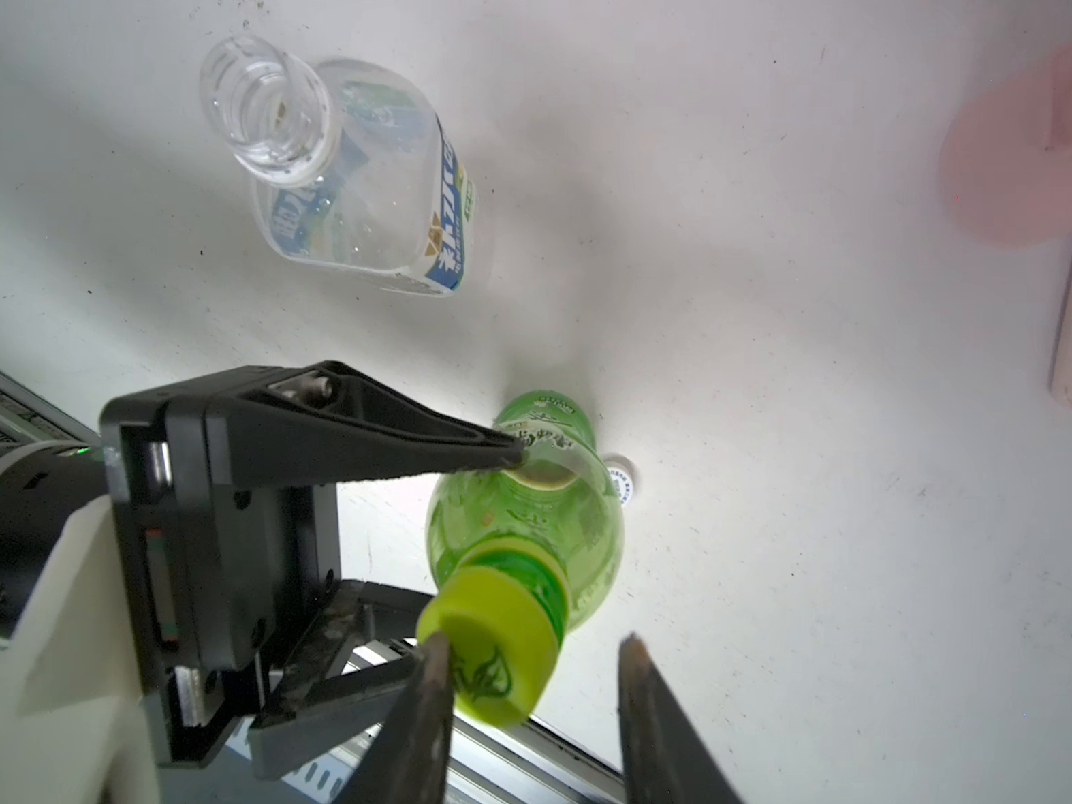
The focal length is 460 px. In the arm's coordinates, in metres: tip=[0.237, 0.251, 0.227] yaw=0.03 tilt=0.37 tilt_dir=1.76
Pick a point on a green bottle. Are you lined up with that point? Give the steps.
Green bottle: pixel (500, 521)
Where the gripper would land: (533, 665)
Error right in the image ≈ -0.012 m
Error up in the image ≈ 0.014 m
Image right, in the arm's axes = (cos(yaw), sin(yaw)) = (cos(0.03), sin(0.03)) = (1.000, 0.030)
Image up, in the arm's axes = (-sin(yaw), cos(yaw)) = (-0.030, 1.000)
Move = error right · image right + error up · image up = -0.012 · (1.000, 0.030) + 0.014 · (-0.030, 1.000) = (-0.012, 0.014) m
Target = tip + move = (0.237, 0.251) + (-0.012, 0.014) = (0.225, 0.265) m
Distance to move = √((-0.012)² + 0.014²) = 0.018 m
Lined up (within 0.02 m)? 0.018 < 0.02, so yes
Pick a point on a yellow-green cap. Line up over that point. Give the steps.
Yellow-green cap: pixel (496, 626)
Where the gripper would land: (533, 665)
Error right in the image ≈ -0.008 m
Error up in the image ≈ 0.008 m
Image right, in the arm's axes = (cos(yaw), sin(yaw)) = (cos(0.03), sin(0.03)) = (1.000, 0.030)
Image up, in the arm's axes = (-sin(yaw), cos(yaw)) = (-0.030, 1.000)
Move = error right · image right + error up · image up = -0.008 · (1.000, 0.030) + 0.008 · (-0.030, 1.000) = (-0.008, 0.008) m
Target = tip + move = (0.237, 0.251) + (-0.008, 0.008) = (0.229, 0.259) m
Distance to move = √((-0.008)² + 0.008²) = 0.011 m
Already lined up (within 0.02 m)? 0.011 < 0.02, so yes
